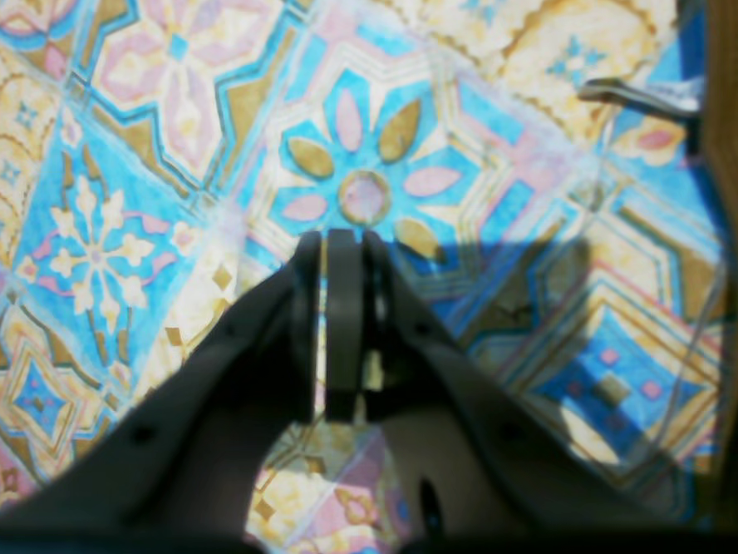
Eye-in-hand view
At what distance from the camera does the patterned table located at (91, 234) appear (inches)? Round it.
Looks like 7 inches.
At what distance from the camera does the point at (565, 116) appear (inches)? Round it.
Looks like 5 inches.
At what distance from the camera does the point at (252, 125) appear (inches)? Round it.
Looks like 6 inches.
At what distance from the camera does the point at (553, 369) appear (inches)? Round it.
Looks like 5 inches.
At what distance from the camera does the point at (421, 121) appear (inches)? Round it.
Looks like 5 inches.
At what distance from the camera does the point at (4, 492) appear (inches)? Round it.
Looks like 9 inches.
